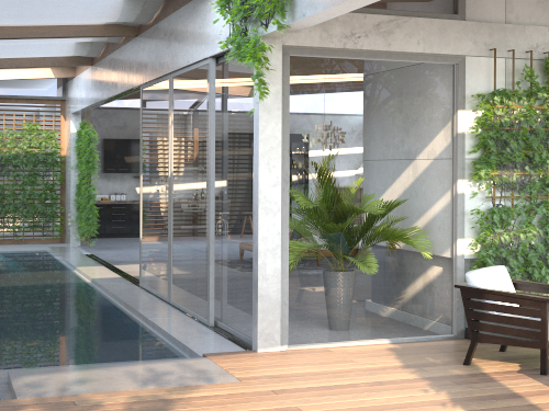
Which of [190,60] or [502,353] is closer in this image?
[502,353]

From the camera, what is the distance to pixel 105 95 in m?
16.0

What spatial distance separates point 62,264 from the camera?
671 inches

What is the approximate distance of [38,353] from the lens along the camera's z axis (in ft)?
29.2

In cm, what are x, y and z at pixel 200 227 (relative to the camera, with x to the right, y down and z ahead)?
(-77, 23, 1029)

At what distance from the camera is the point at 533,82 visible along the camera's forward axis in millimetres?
8975

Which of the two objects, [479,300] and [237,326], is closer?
[479,300]

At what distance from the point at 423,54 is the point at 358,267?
6.72 ft

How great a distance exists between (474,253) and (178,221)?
3.71 metres

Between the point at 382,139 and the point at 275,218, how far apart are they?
126 centimetres

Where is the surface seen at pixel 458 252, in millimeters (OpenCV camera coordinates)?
(1716, 440, 9031)

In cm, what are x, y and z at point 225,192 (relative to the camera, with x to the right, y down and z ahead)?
(-48, -13, 968)

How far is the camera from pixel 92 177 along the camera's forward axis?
19246 millimetres

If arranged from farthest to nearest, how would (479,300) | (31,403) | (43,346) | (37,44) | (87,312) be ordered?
(37,44)
(87,312)
(43,346)
(479,300)
(31,403)

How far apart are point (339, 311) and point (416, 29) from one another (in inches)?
105

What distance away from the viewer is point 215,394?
687 centimetres

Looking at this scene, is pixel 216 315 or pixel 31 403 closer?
pixel 31 403

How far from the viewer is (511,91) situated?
8975 millimetres

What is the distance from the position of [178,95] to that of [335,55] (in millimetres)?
3125

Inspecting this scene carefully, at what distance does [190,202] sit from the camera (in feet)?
35.1

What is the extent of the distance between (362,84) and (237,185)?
61.6 inches

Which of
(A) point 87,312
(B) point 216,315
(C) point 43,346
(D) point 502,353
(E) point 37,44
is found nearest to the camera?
(D) point 502,353

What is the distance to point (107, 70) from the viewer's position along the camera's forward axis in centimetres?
1590
